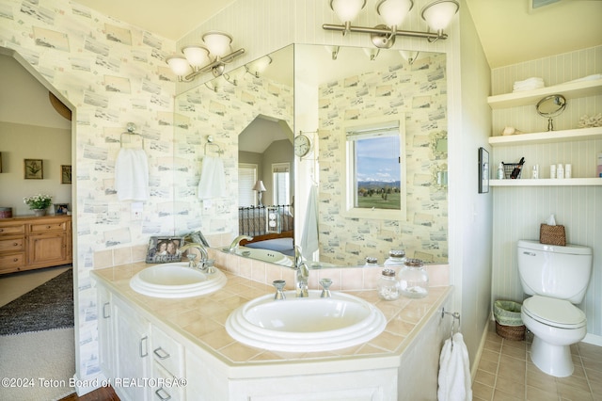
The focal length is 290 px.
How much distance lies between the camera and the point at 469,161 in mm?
1869

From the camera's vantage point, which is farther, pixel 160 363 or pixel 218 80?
pixel 218 80

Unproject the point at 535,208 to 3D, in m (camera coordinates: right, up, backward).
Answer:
(2.22, -0.08, -2.76)

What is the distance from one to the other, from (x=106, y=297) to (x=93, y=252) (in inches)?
13.9

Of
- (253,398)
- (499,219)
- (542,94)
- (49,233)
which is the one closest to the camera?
(253,398)

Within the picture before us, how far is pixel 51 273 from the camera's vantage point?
4797 mm

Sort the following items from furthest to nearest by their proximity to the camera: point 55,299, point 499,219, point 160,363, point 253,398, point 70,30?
point 55,299, point 499,219, point 70,30, point 160,363, point 253,398

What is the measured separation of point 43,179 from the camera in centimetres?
513

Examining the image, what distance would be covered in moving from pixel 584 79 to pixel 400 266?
2.21 meters

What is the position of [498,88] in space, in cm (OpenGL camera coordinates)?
(198, 113, -293)

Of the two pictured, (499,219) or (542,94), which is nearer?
(542,94)

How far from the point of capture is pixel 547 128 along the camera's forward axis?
2.68 m

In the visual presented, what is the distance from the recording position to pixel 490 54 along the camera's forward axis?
2598 millimetres

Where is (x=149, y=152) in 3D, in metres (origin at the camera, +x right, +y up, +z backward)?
(-1.15, 0.37, -2.20)

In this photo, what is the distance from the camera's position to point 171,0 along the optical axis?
1.86m

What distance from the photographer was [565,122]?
2.61m

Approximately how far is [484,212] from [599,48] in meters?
1.69

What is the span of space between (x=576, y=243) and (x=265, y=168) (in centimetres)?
282

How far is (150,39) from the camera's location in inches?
86.7

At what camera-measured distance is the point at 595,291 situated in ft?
8.21

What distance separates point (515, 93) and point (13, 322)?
5289 millimetres

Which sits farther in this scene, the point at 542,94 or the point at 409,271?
the point at 542,94

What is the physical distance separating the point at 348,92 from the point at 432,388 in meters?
1.58
